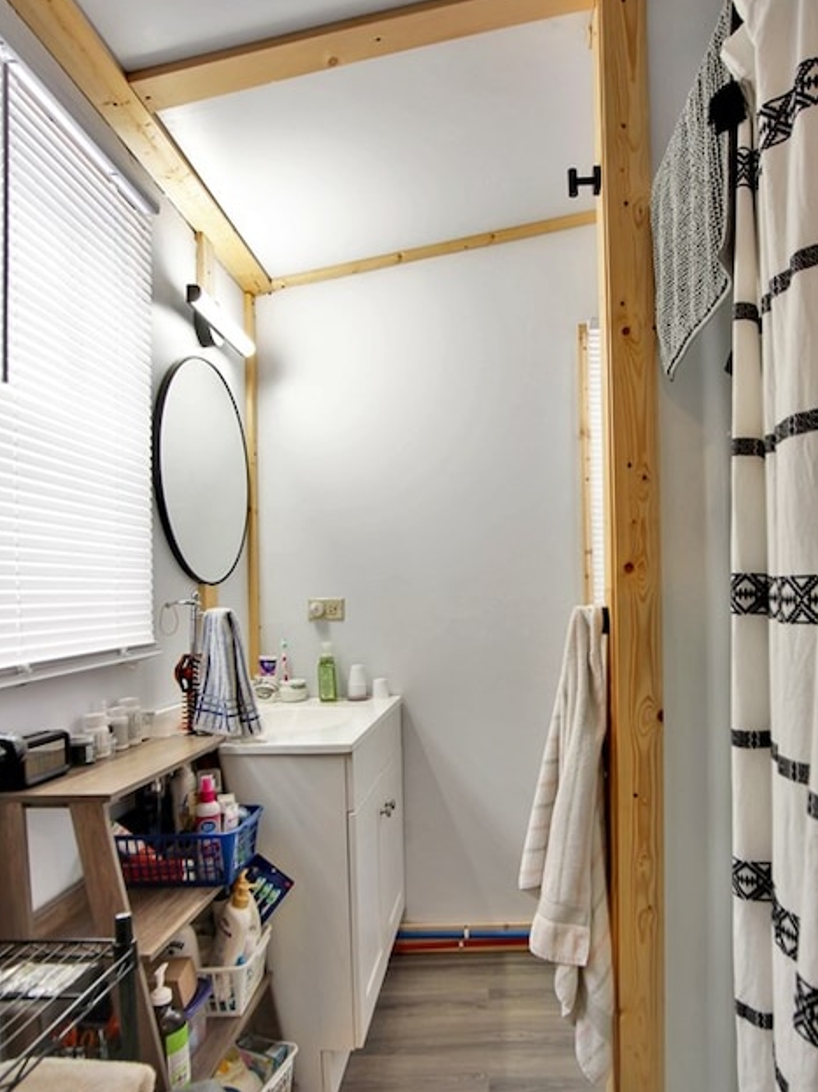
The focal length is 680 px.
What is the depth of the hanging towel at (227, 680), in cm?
167.0
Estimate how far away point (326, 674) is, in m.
2.334
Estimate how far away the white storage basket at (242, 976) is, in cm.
142.7
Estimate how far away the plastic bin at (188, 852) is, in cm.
142.6
